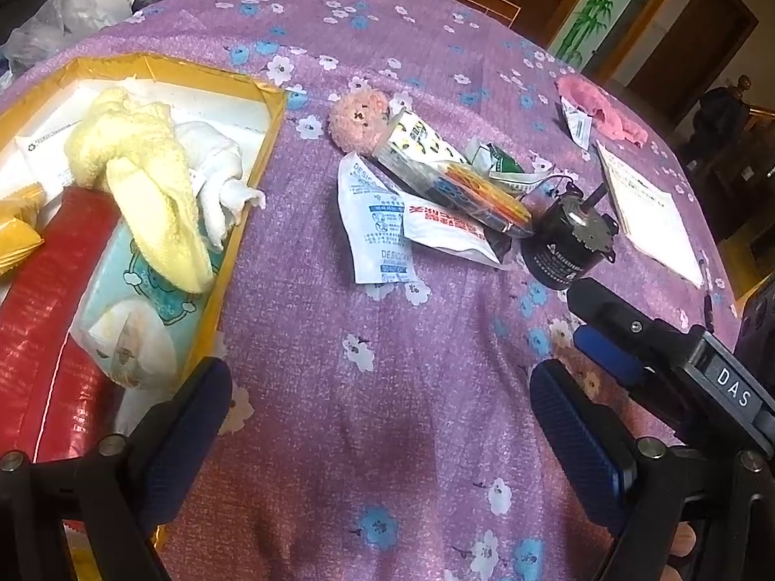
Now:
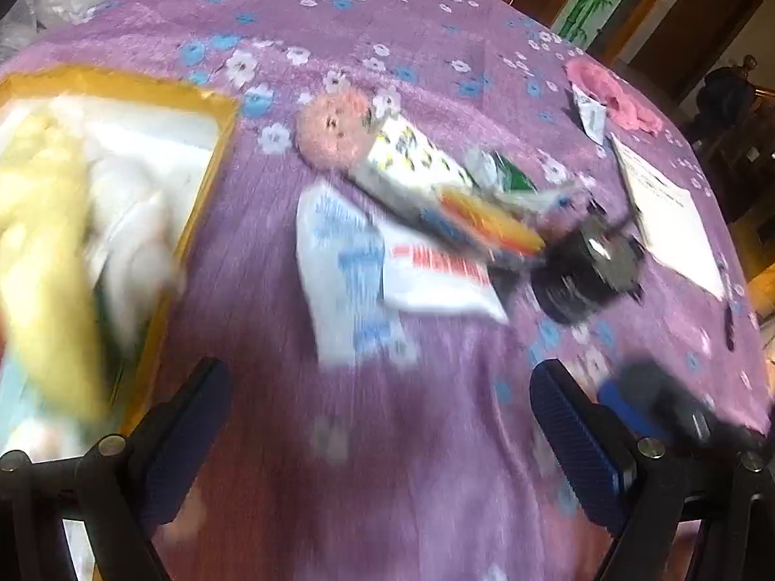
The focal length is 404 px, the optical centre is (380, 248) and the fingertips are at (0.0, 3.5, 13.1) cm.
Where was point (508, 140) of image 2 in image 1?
[501, 140]
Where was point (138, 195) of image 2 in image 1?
[223, 145]
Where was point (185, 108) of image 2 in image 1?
[240, 96]
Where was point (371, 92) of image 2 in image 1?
[388, 95]
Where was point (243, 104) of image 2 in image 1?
[287, 97]
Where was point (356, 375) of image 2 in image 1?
[379, 304]
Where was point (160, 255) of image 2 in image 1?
[244, 185]
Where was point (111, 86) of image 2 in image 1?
[178, 72]
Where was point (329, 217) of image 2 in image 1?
[361, 179]
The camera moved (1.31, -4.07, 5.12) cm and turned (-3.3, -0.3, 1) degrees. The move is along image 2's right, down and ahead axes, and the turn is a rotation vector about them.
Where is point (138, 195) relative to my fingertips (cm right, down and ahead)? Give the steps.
In image 1: (223, 145)
Lens distortion: too large to triangulate
Estimated depth: about 13.5 cm
Right of the camera: about -9.3 cm
Down from the camera: about -2.0 cm
Offset = (right, down, depth) - fingertips = (-9.3, -2.0, 13.5) - (0.0, 3.5, 13.1) = (-9.3, -5.5, 0.4) cm
Between the fingers? no
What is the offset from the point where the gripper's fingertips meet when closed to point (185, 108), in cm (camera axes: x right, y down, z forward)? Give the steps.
In image 1: (240, 96)
Lens distortion: too large to triangulate
Estimated depth: about 20.1 cm
Right of the camera: about -11.1 cm
Down from the camera: about -8.0 cm
Offset = (right, down, depth) - fingertips = (-11.1, -8.0, 20.1) - (0.0, 3.5, 13.1) = (-11.1, -11.5, 7.0) cm
Between the fingers? no
